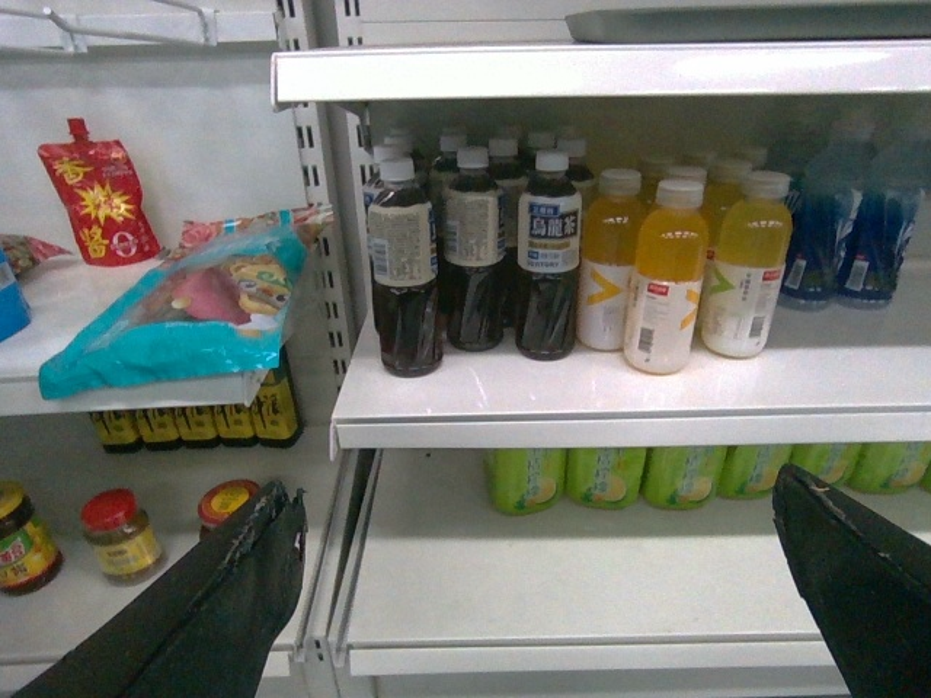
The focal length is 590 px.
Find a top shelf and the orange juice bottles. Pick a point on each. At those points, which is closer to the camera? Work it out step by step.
Top shelf: pixel (582, 70), depth ~ 39.4 cm
Orange juice bottles: pixel (669, 278), depth ~ 54.4 cm
Compare the depths: 39.4 < 54.4
Answer: top shelf
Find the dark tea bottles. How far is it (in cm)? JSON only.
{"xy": [473, 262], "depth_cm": 59.8}
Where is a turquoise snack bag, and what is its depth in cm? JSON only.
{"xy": [176, 311], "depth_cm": 52.6}
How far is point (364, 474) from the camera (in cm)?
89.7
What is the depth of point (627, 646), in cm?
63.5
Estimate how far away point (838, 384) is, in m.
0.578
